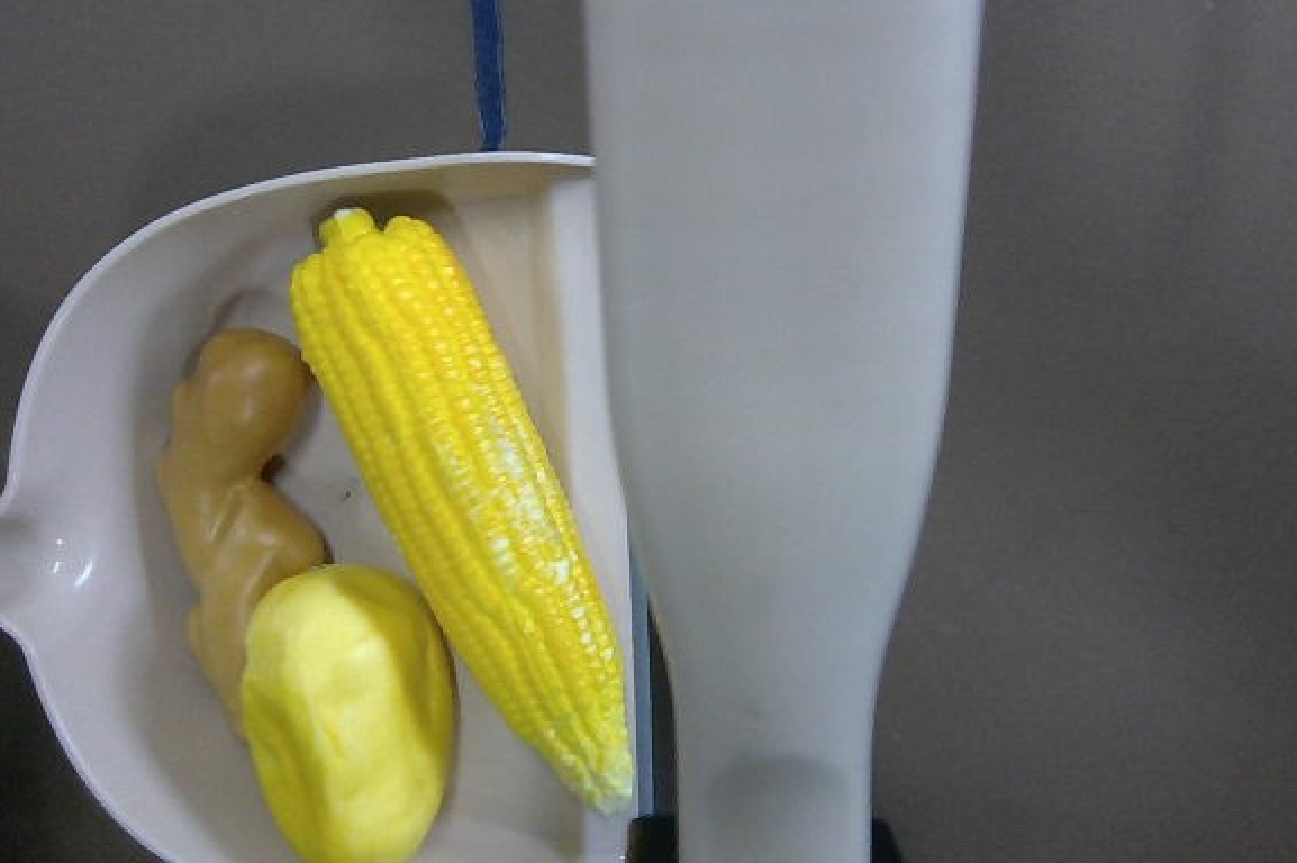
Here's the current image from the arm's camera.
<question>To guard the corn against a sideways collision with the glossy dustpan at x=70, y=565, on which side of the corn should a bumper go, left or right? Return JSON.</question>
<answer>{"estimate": "left"}</answer>
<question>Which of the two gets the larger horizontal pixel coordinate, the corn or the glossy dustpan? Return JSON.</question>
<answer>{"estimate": "the corn"}</answer>
